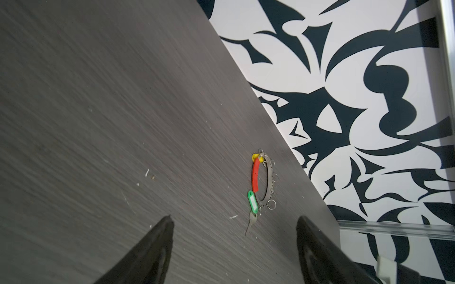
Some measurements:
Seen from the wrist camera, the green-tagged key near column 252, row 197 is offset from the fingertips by 4.7 cm to the right.
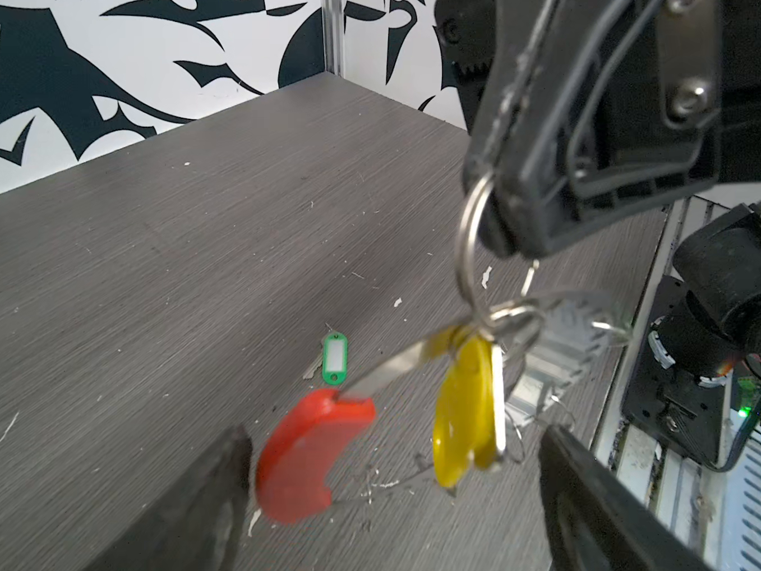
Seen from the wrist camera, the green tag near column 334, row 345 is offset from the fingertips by 5.1 cm to the left.
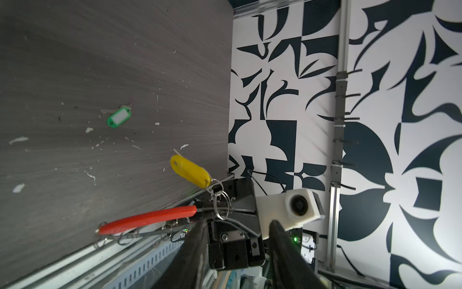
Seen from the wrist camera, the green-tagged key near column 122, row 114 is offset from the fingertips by 22.7 cm to the left.
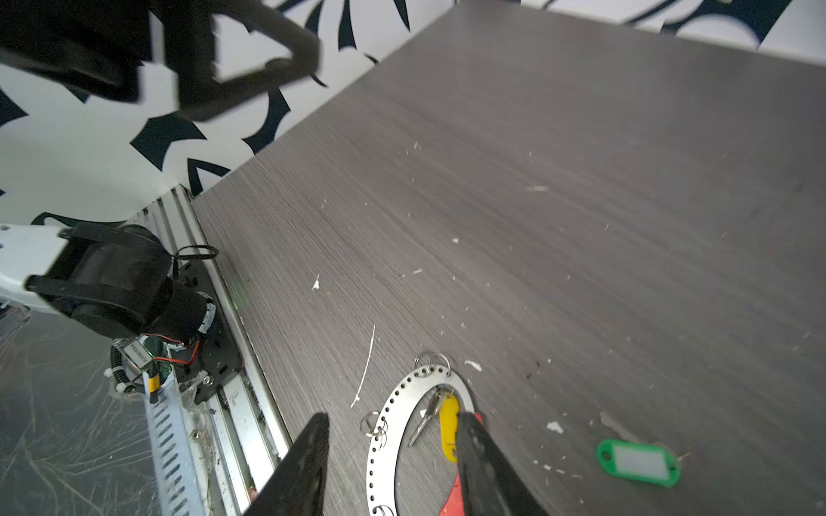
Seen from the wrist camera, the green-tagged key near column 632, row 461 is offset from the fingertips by 17.6 cm to the right.
